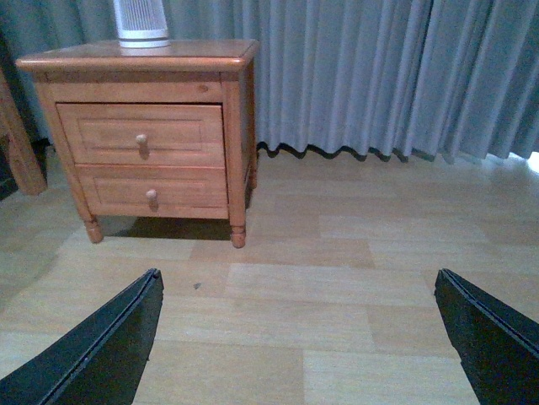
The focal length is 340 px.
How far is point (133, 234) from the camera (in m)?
1.02
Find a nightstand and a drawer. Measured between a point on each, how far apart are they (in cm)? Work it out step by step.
Nightstand: at (152, 126), depth ≈ 76.6 cm
Drawer: at (107, 134), depth ≈ 77.8 cm
Difference in the image plane ≈ 11.2 cm
Depth difference = 77.8 - 76.6 = 1.2 cm
Distance = sqrt(difference in the image plane^2 + depth difference^2) = sqrt(11.2^2 + 1.2^2) = 11.3 cm
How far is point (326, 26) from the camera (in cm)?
105.7
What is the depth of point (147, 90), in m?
0.72
